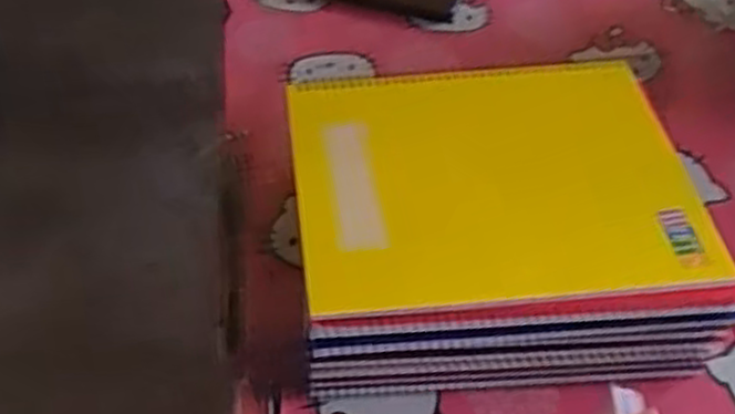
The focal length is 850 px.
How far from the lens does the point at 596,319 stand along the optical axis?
19.63 inches

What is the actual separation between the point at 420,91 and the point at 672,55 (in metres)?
0.305

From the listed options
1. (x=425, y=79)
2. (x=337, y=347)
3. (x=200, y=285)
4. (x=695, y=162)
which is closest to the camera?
(x=337, y=347)

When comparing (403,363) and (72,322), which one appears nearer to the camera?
(403,363)

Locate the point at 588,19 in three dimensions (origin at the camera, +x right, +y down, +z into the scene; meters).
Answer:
(0.212, -0.180, 0.818)

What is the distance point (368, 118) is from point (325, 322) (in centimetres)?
19.3

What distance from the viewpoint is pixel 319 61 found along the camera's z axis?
77.1 cm

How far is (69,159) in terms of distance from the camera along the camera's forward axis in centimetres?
185.3

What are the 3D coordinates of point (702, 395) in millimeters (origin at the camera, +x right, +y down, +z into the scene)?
(211, 119, 549)

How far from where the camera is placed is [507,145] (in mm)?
628

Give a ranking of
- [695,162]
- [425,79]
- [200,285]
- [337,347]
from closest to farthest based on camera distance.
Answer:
[337,347] → [425,79] → [695,162] → [200,285]

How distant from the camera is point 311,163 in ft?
2.044

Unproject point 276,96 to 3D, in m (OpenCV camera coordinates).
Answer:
(-0.081, -0.097, 0.742)

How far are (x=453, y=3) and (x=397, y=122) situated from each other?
0.792ft

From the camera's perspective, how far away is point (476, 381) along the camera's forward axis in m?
0.540

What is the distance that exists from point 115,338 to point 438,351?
4.717 ft

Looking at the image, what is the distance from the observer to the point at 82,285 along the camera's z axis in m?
1.833

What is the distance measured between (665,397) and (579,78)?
0.744 feet

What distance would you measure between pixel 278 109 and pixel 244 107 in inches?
1.27

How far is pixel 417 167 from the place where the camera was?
638 mm

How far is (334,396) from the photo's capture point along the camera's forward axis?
540mm

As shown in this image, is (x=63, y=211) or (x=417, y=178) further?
(x=63, y=211)
